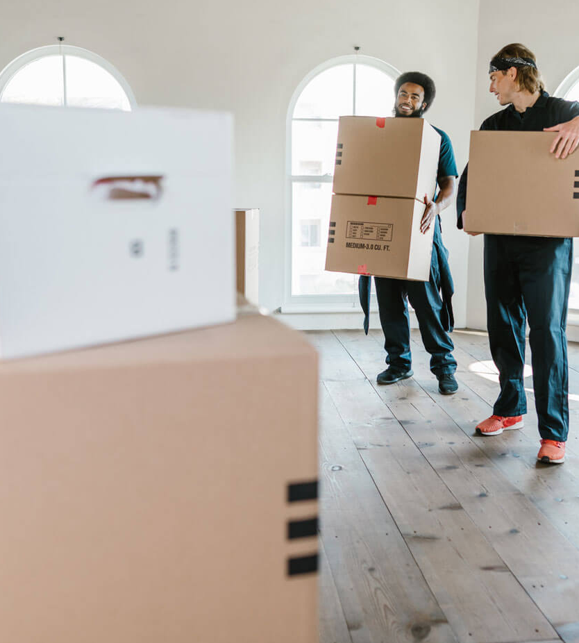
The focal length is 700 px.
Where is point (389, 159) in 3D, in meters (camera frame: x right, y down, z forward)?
(0.42, -0.69, 2.99)

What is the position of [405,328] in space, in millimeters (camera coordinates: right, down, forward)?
(609, 38, 3708)

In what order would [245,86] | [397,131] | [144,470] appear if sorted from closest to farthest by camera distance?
[144,470], [397,131], [245,86]

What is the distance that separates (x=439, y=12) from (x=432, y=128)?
2054 mm

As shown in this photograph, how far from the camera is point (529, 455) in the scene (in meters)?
2.67

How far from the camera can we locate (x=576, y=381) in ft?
12.2

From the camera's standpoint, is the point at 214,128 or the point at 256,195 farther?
the point at 256,195

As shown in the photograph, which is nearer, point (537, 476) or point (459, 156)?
point (537, 476)

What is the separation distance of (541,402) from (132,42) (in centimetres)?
355

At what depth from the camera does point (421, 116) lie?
370 centimetres

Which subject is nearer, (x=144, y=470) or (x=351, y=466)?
(x=144, y=470)

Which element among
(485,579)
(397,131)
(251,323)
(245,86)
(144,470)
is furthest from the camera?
(245,86)

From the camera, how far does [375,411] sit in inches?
127

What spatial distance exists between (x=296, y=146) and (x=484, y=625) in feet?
12.6

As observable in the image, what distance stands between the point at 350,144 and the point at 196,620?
2.50m

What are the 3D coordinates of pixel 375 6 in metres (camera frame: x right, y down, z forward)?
(0.58, -2.12, 4.71)

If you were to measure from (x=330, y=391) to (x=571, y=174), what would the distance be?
158 cm

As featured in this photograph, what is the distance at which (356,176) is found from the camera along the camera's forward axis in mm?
3052

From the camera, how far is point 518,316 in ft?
9.21

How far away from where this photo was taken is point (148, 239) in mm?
815

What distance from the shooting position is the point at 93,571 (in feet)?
2.56

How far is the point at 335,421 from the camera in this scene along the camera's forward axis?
3093mm

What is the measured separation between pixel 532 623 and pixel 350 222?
1.91 metres
